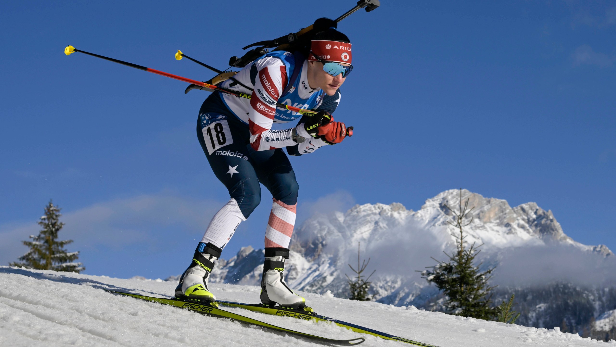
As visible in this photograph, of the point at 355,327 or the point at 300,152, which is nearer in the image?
the point at 355,327

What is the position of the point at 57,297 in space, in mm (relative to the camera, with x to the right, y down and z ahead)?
(-1594, 786, 3184)

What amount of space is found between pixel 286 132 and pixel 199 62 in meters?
1.53

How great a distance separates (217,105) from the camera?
13.9ft

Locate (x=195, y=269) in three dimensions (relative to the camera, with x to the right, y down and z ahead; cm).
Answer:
(-83, 71, 369)

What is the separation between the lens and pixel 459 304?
14.1 metres

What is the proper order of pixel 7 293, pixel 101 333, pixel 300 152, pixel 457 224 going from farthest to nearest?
pixel 457 224, pixel 300 152, pixel 7 293, pixel 101 333

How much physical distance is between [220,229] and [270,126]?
87 cm

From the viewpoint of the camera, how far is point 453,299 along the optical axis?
14.2m

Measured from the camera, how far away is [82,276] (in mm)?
6617

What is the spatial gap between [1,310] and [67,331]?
0.46 meters

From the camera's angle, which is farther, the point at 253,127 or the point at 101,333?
the point at 253,127

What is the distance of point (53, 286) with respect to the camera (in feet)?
11.5

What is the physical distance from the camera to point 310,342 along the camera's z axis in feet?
9.57

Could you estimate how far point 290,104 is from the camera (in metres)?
4.12

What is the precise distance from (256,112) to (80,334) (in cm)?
197

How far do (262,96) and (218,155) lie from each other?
62 centimetres

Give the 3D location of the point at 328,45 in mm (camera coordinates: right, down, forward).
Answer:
(159, -985, 3871)

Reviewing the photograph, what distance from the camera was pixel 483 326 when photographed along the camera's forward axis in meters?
5.34

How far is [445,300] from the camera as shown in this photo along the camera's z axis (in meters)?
14.4

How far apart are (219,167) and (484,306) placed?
11.9m

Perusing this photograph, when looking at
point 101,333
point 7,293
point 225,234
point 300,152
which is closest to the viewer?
point 101,333

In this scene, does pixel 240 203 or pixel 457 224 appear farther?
pixel 457 224
